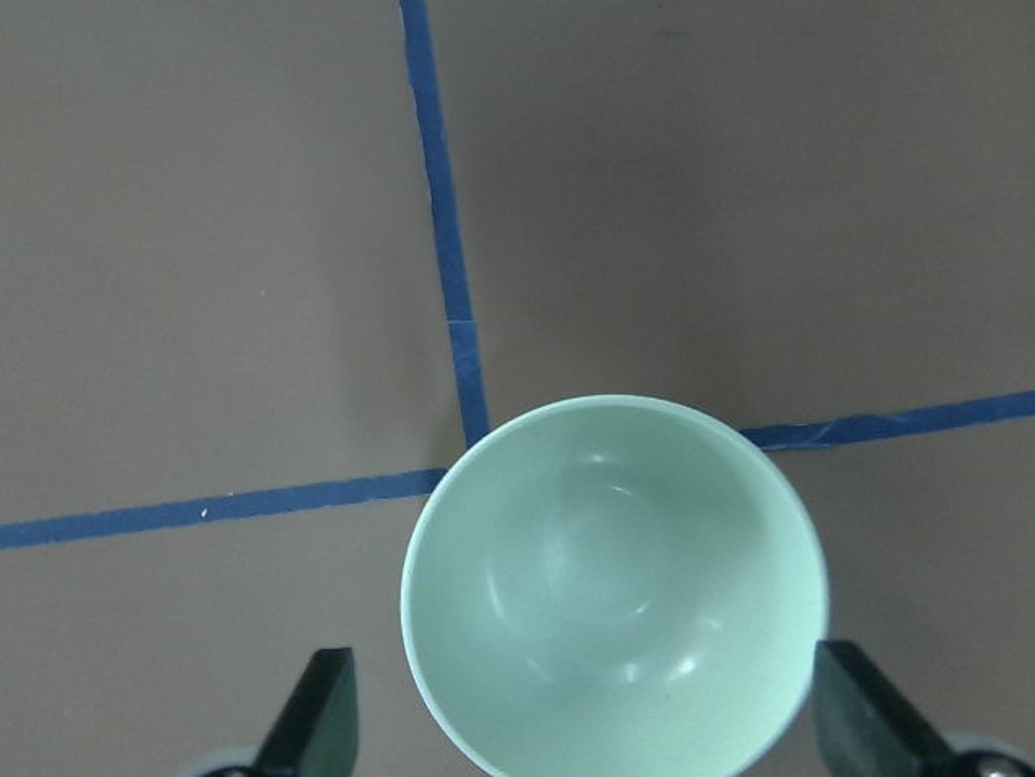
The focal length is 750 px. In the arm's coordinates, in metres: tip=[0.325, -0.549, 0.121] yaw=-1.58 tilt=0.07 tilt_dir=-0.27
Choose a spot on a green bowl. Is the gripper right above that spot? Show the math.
Green bowl: at (616, 575)
Spot straight below the gripper: (553, 533)
Offset right in the picture ≈ 0.023 m
Offset up in the picture ≈ -0.017 m
Picture right, in the arm's axes = (cos(yaw), sin(yaw)) = (cos(-1.58), sin(-1.58)) = (-0.009, -1.000)
Picture up, in the arm's axes = (-sin(yaw), cos(yaw)) = (1.000, -0.009)
Move = offset right · picture right + offset up · picture up = 0.023 · (-0.009, -1.000) + (-0.017) · (1.000, -0.009) = (-0.017, -0.023) m
Target = tip + move = (0.325, -0.549) + (-0.017, -0.023) = (0.308, -0.572) m
Distance to move = √((-0.017)² + (-0.023)²) = 0.029 m
Lined up (within 0.02 m)? 0.029 ≥ 0.02, so no
